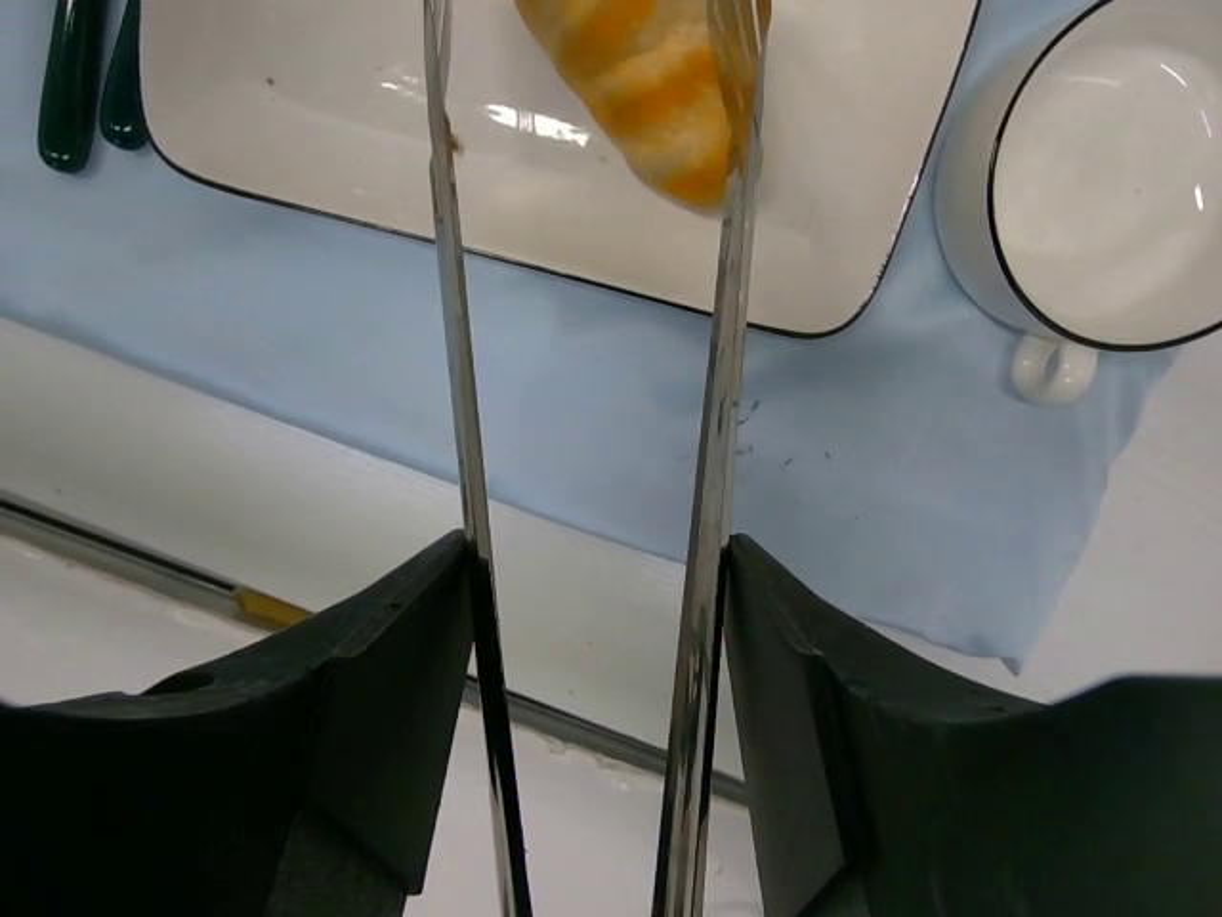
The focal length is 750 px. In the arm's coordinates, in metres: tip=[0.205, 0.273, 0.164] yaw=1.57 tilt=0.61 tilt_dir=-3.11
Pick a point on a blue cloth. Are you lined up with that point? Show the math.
Blue cloth: pixel (927, 497)
Spot straight below the gripper: (624, 407)
Offset right in the image ≈ 0.120 m
Offset up in the image ≈ -0.036 m
Image right, in the arm's axes = (cos(yaw), sin(yaw)) = (cos(1.57), sin(1.57)) = (0.001, 1.000)
Image up, in the arm's axes = (-sin(yaw), cos(yaw)) = (-1.000, 0.001)
Move = offset right × image right + offset up × image up = 0.120 × (0.001, 1.000) + (-0.036) × (-1.000, 0.001) = (0.036, 0.120) m
Goal = tip + move = (0.205, 0.273) + (0.036, 0.120) = (0.241, 0.393) m
Length of the move = √(0.036² + 0.120²) = 0.125 m
Lined up (within 0.02 m)? 0.125 ≥ 0.02, so no
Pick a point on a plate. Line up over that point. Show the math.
Plate: pixel (277, 100)
Spot straight below the gripper: (624, 407)
Offset right in the image ≈ -0.118 m
Offset up in the image ≈ 0.109 m
Image right, in the arm's axes = (cos(yaw), sin(yaw)) = (cos(1.57), sin(1.57)) = (0.001, 1.000)
Image up, in the arm's axes = (-sin(yaw), cos(yaw)) = (-1.000, 0.001)
Move = offset right × image right + offset up × image up = -0.118 × (0.001, 1.000) + 0.109 × (-1.000, 0.001) = (-0.109, -0.118) m
Goal = tip + move = (0.205, 0.273) + (-0.109, -0.118) = (0.096, 0.155) m
Length of the move = √((-0.109)² + (-0.118)²) = 0.161 m
Lined up before moving (within 0.02 m)? 0.161 ≥ 0.02, so no
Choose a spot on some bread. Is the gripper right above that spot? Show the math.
Bread: pixel (638, 62)
Spot straight below the gripper: (624, 407)
Offset right in the image ≈ 0.006 m
Offset up in the image ≈ 0.113 m
Image right, in the arm's axes = (cos(yaw), sin(yaw)) = (cos(1.57), sin(1.57)) = (0.001, 1.000)
Image up, in the arm's axes = (-sin(yaw), cos(yaw)) = (-1.000, 0.001)
Move = offset right × image right + offset up × image up = 0.006 × (0.001, 1.000) + 0.113 × (-1.000, 0.001) = (-0.113, 0.006) m
Goal = tip + move = (0.205, 0.273) + (-0.113, 0.006) = (0.092, 0.279) m
Length of the move = √((-0.113)² + 0.006²) = 0.113 m
Lined up (within 0.02 m)? 0.113 ≥ 0.02, so no
